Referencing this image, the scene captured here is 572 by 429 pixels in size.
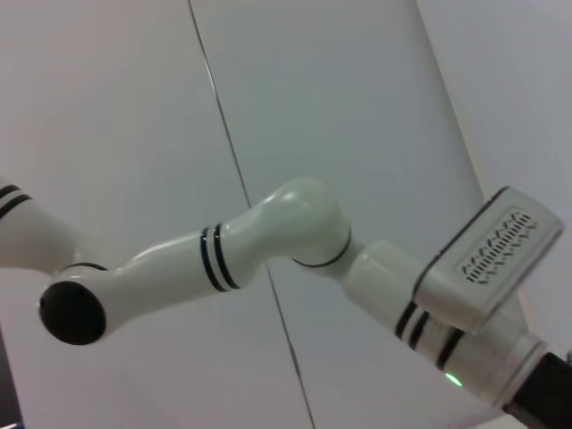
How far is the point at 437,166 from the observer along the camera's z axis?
0.924 m

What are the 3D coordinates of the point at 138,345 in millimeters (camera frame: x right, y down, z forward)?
(-231, 196, 821)

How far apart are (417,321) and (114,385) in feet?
1.807

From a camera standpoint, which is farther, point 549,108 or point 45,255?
point 549,108

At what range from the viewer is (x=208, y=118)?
34.70 inches

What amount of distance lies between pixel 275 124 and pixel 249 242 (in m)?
0.469

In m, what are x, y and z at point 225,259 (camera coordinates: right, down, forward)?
(-0.057, 0.038, 0.465)

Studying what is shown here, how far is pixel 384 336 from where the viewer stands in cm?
87.1

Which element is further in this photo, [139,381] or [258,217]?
[139,381]

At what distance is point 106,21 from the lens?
2.885 feet

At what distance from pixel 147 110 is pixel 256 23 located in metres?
0.233

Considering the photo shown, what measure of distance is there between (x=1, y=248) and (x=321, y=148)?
1.762 feet

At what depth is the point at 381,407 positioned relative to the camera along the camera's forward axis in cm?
85.2

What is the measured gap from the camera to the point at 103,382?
80.9 centimetres

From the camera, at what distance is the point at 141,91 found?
2.861ft

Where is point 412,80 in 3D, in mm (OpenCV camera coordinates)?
(207, -232, 934)

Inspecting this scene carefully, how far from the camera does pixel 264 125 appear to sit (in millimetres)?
893

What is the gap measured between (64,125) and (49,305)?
46.6 centimetres

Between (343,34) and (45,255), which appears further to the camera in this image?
(343,34)

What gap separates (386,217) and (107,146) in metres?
0.463

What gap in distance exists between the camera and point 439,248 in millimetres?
905
